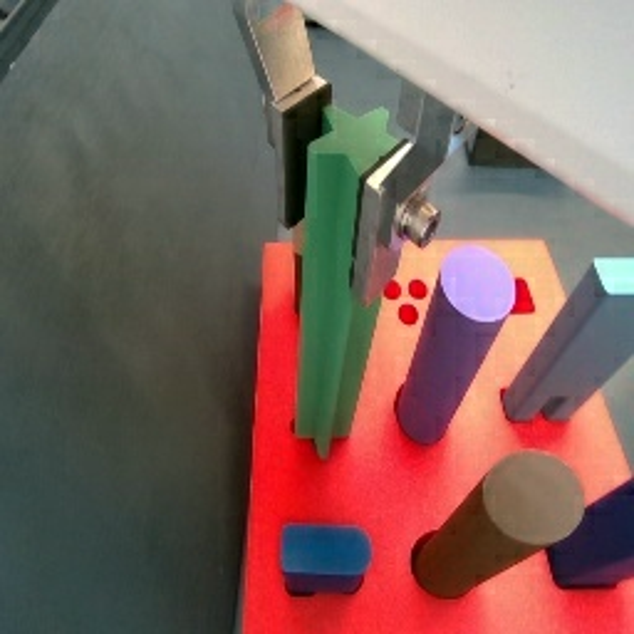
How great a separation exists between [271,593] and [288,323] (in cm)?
13.0

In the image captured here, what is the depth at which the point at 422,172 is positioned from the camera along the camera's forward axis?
0.105 meters

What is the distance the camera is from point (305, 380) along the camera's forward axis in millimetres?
200

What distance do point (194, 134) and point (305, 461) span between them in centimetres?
22.2

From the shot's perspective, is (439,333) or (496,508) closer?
(496,508)

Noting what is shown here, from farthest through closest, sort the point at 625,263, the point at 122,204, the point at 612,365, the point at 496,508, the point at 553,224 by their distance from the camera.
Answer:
1. the point at 553,224
2. the point at 122,204
3. the point at 612,365
4. the point at 625,263
5. the point at 496,508

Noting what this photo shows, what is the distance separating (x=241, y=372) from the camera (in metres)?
0.295

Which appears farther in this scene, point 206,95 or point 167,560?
point 206,95

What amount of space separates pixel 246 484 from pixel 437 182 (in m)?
0.308

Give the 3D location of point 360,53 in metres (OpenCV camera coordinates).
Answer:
(0.071, -0.278, 0.536)

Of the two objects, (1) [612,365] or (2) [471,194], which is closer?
(1) [612,365]

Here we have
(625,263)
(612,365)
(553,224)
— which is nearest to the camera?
(625,263)

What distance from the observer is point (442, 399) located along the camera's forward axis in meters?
0.204

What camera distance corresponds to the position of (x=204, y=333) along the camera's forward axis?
0.278m

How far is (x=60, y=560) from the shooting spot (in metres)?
0.179

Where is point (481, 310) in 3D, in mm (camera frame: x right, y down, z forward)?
(72, -3, 161)

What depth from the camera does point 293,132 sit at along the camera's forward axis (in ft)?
0.436

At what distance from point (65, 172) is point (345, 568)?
8.95 inches

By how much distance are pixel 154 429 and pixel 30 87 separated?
0.169 m

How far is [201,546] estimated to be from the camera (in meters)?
0.235

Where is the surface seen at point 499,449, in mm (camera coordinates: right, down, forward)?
(117, 60, 238)

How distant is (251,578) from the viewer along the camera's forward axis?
208 mm

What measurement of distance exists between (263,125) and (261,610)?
0.342 m
